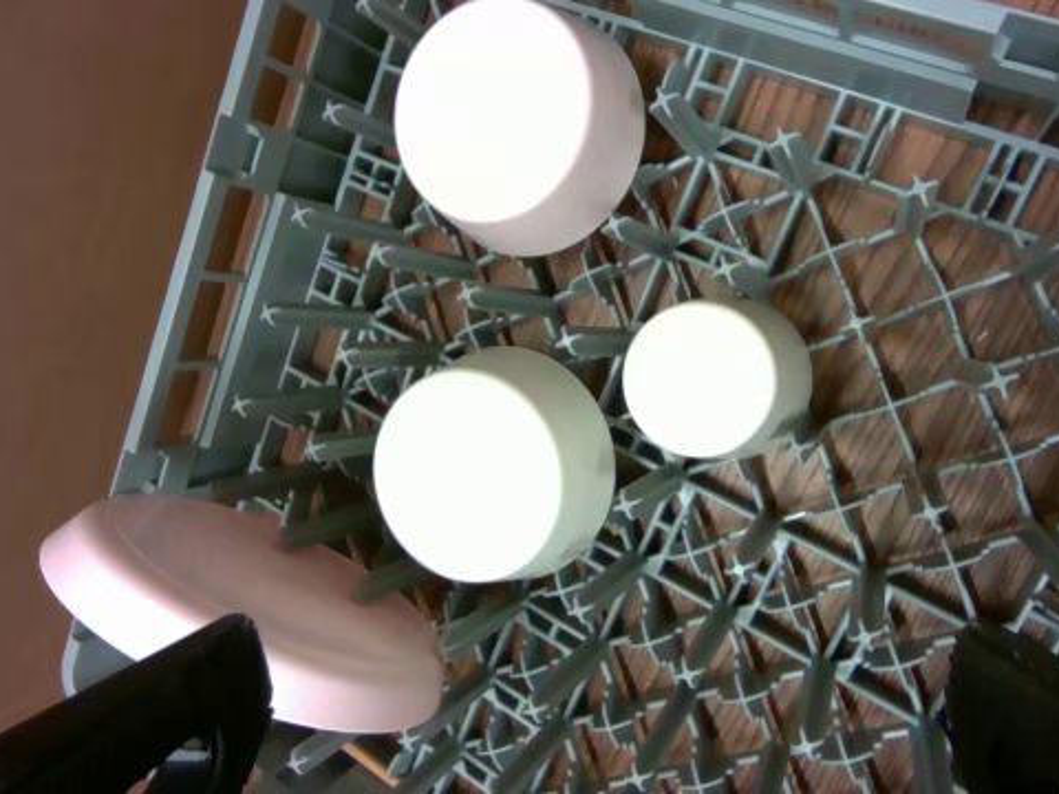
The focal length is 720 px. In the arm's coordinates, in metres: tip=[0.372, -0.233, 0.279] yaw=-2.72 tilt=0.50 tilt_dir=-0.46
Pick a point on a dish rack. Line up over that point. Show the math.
Dish rack: at (996, 186)
Where the gripper would land: (786, 444)
Error right in the image ≈ 0.089 m
Error up in the image ≈ 0.117 m
Image right, in the arm's axes = (cos(yaw), sin(yaw)) = (cos(-2.72), sin(-2.72)) = (-0.912, -0.409)
Image up, in the arm's axes = (-sin(yaw), cos(yaw)) = (0.409, -0.912)
Move = error right · image right + error up · image up = 0.089 · (-0.912, -0.409) + 0.117 · (0.409, -0.912) = (-0.033, -0.143) m
New position = tip + move = (0.372, -0.233) + (-0.033, -0.143) = (0.339, -0.376) m
Length of the move = √((-0.033)² + (-0.143)²) = 0.147 m
Lined up to begin with (within 0.02 m)? 0.147 ≥ 0.02, so no
